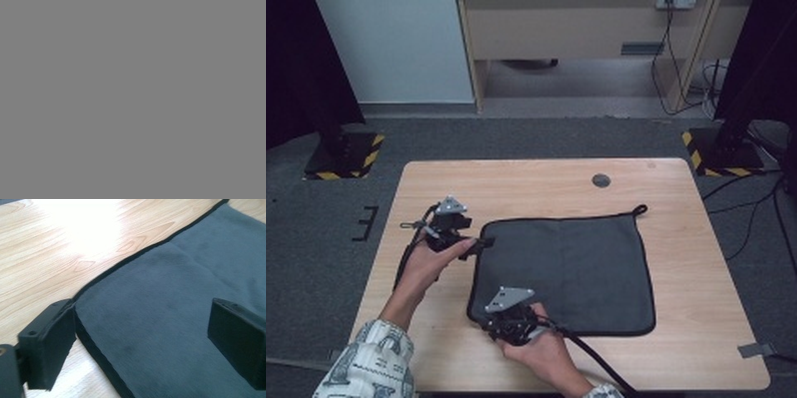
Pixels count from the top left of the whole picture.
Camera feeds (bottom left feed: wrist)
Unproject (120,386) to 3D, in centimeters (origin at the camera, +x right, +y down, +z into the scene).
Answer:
(-1.1, 8.0, 16.2)

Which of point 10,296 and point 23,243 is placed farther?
point 23,243

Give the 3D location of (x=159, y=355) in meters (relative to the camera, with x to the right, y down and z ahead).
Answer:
(0.026, 0.058, 0.184)

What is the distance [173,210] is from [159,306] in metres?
0.221

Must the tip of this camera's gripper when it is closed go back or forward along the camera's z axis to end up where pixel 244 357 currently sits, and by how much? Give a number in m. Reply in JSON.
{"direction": "back", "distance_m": 0.038}

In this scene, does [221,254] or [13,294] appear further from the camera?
[221,254]

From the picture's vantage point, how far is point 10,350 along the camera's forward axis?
0.060 m

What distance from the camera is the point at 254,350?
7.1 centimetres

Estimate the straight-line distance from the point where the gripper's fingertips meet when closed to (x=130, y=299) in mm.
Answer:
103

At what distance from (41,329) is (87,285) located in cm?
15.6

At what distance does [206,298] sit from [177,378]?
0.108 meters

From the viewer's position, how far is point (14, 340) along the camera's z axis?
168 millimetres

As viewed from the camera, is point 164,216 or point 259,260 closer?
point 259,260

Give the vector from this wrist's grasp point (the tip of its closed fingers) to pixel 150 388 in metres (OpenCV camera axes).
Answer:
(0.012, 0.075, 0.051)

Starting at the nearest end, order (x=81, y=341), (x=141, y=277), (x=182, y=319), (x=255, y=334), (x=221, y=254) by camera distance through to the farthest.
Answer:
1. (x=255, y=334)
2. (x=81, y=341)
3. (x=182, y=319)
4. (x=141, y=277)
5. (x=221, y=254)

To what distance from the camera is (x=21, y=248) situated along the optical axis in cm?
23.3

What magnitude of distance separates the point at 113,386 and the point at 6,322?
0.125 m

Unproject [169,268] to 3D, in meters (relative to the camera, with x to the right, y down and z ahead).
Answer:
(0.050, -0.042, 0.255)

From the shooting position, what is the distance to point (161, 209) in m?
0.339

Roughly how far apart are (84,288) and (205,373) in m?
0.159

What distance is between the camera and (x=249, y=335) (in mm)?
73

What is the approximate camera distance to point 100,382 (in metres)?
0.162

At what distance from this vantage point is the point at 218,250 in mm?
293

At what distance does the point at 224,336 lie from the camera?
0.090m

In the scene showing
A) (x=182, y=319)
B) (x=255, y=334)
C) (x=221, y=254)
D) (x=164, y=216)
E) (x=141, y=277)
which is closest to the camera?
(x=255, y=334)

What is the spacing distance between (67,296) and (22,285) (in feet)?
0.179

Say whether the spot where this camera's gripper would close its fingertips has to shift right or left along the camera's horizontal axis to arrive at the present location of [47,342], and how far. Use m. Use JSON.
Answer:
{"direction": "left", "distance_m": 0.034}
